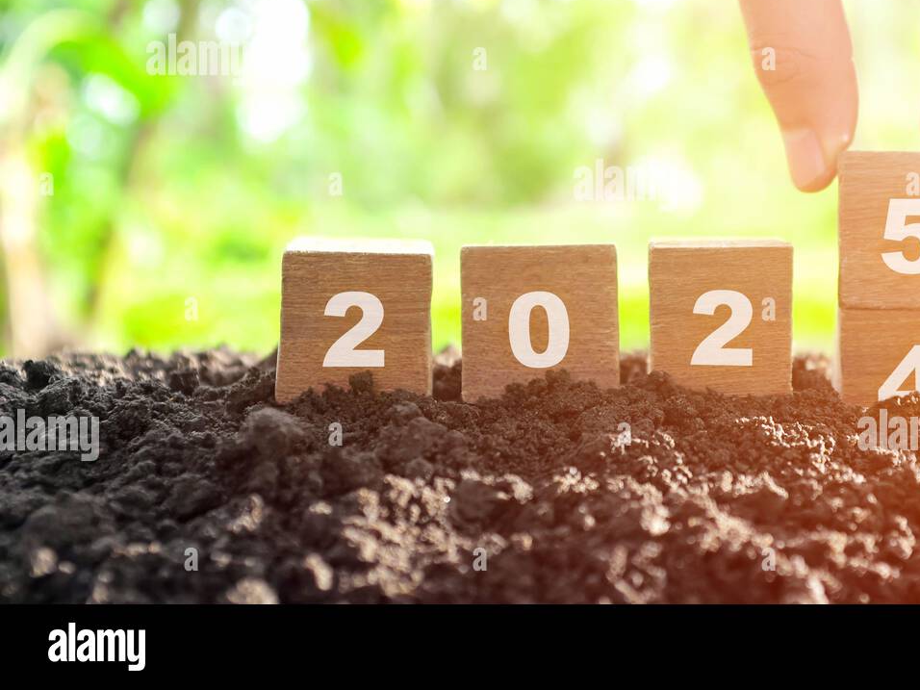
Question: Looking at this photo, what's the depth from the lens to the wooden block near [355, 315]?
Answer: ~27.9 cm

